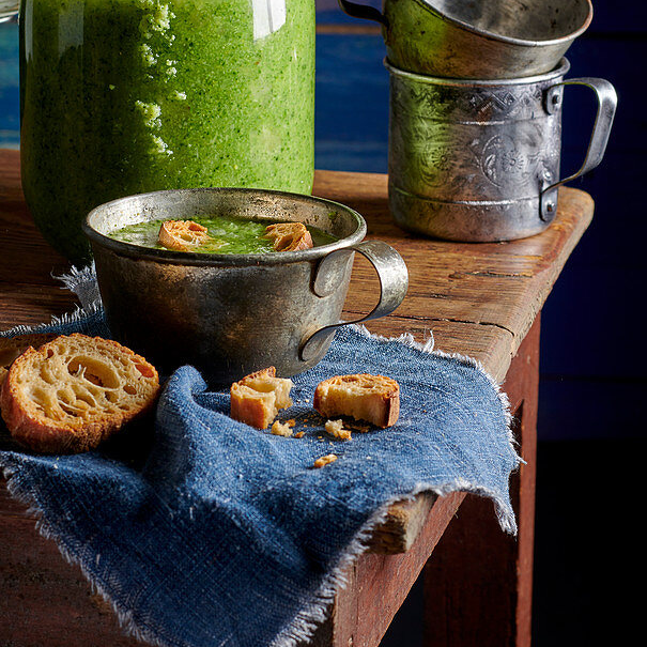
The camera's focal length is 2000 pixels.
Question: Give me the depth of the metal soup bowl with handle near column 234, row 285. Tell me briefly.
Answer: I'd estimate 790 mm.

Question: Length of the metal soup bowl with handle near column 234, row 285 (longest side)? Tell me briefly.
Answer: Estimated 124 mm.

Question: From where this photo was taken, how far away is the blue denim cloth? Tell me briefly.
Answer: Its depth is about 740 mm.

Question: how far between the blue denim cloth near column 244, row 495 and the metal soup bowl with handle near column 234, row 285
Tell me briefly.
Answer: I'd say 90 mm.

